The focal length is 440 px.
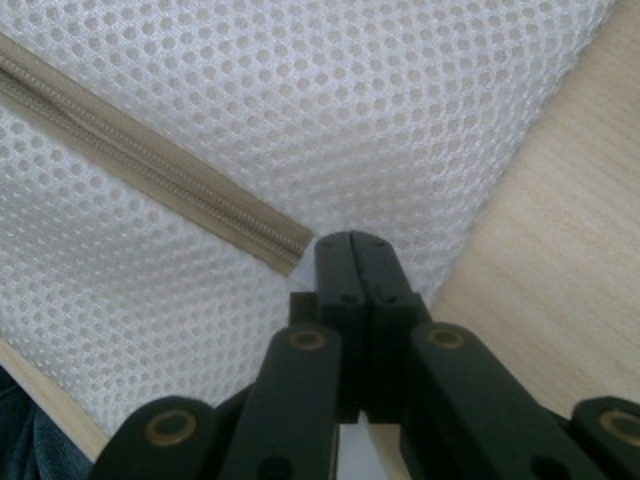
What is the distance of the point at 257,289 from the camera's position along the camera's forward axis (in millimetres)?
111

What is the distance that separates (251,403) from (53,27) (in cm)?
11.0

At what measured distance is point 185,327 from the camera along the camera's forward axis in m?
0.11

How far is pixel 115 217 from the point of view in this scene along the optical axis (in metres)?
0.11

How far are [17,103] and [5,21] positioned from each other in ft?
0.07

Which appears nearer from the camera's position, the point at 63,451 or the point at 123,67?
the point at 123,67

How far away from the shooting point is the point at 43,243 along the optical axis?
113 mm

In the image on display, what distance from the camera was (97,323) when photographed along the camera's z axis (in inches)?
4.51

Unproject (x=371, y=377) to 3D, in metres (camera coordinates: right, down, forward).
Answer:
(0.008, 0.022, 0.070)

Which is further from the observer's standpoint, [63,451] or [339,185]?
[63,451]

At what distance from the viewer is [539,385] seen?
0.11m

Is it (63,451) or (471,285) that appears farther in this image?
(63,451)

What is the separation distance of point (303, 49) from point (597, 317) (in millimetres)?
98

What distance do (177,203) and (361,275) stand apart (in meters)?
0.06

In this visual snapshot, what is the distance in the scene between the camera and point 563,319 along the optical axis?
106 mm

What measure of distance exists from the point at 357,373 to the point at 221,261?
0.05 meters

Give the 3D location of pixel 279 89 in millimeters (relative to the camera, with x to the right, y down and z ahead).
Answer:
(-10, -38, 109)

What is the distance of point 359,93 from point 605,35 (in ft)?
0.20

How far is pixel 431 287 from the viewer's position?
0.358ft

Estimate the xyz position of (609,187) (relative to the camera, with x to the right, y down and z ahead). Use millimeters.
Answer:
(69, -13, 105)

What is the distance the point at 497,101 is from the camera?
0.11 metres
